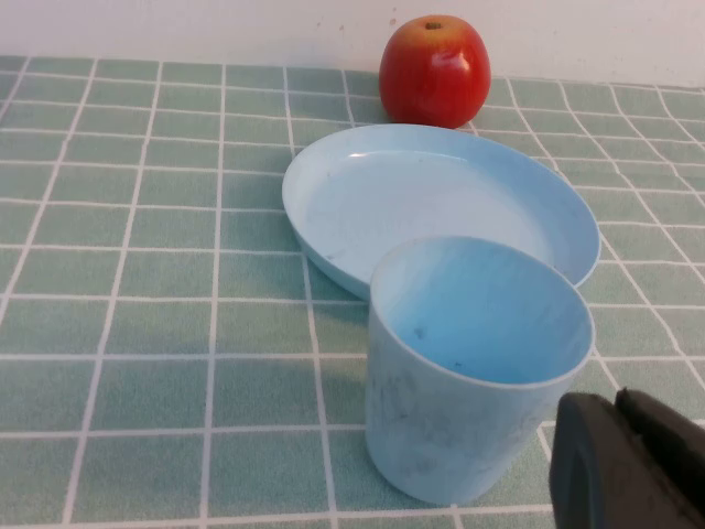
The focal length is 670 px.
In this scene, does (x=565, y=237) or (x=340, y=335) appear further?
(x=565, y=237)

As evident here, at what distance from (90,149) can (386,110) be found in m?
0.215

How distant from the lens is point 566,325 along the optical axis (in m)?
0.252

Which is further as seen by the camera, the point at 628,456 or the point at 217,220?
the point at 217,220

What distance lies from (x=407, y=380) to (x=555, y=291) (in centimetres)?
7.4

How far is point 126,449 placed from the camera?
0.898 feet

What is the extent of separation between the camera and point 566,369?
0.807 feet

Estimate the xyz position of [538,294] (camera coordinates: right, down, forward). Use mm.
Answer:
(72, 9, 264)

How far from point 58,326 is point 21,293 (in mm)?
32

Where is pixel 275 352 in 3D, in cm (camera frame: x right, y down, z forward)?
(-3.8, 3.9, 32.2)

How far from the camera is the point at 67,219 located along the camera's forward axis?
0.380 m

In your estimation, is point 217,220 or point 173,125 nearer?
point 217,220

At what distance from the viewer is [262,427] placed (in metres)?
0.289

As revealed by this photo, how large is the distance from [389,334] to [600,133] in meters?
0.395

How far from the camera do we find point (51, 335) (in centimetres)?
31.4

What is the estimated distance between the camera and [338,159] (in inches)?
17.69

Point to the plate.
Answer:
(441, 193)

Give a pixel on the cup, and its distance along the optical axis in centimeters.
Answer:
[476, 364], 29.4 centimeters

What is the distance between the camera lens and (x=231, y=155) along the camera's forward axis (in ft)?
1.481
